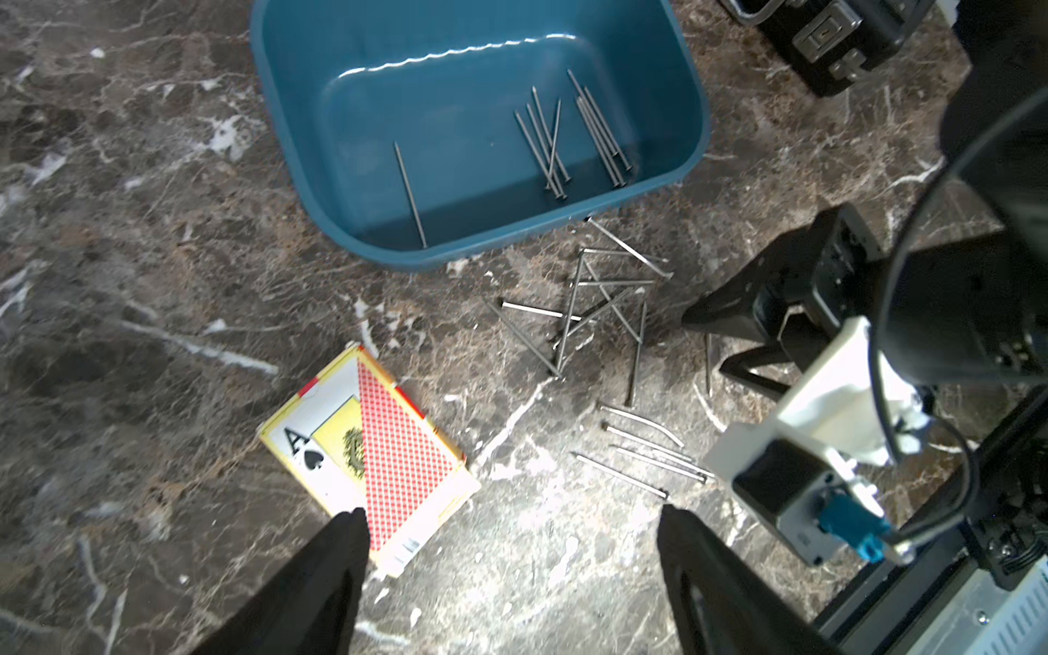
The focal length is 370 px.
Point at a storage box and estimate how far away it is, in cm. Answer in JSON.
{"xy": [430, 95], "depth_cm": 26.1}
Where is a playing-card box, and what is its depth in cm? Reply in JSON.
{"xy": [369, 447], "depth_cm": 20.5}
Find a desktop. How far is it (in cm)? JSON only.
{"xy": [141, 284], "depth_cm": 20.9}
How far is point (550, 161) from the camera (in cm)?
27.1
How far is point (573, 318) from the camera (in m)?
0.26
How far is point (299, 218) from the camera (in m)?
0.23
